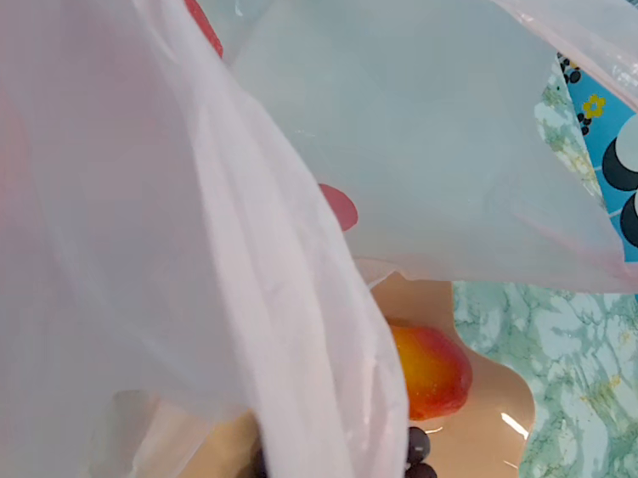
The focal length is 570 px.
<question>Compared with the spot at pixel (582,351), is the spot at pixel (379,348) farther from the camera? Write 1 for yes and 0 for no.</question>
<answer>0</answer>
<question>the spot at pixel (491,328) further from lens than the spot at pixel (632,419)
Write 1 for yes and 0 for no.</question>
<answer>0</answer>
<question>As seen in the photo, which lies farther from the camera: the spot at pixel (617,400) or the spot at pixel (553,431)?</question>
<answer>The spot at pixel (617,400)</answer>
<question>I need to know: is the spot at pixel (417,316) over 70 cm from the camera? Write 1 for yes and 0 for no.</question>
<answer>0</answer>
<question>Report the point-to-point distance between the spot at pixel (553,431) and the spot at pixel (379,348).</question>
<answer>44.2 cm</answer>
